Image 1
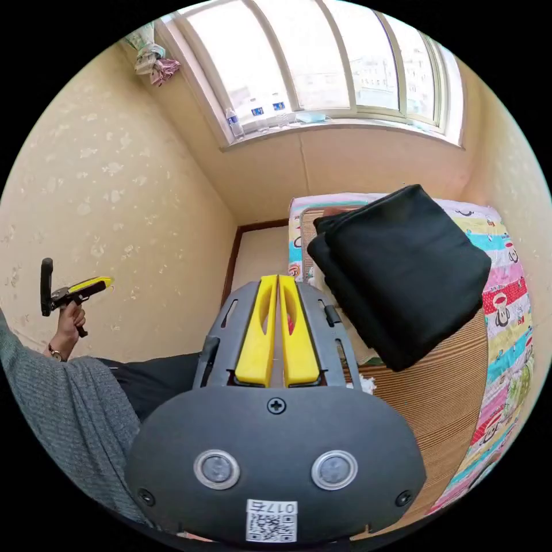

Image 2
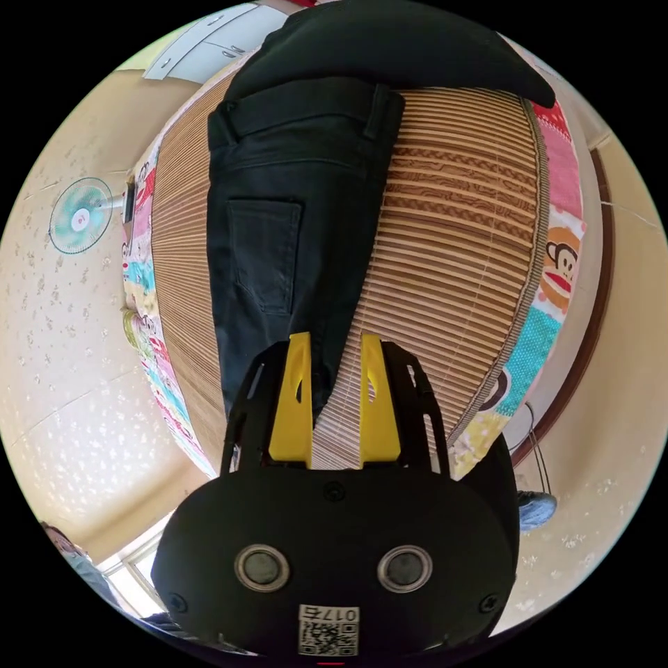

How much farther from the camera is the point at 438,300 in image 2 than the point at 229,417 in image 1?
9.3cm
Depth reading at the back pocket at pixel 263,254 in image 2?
15.2cm
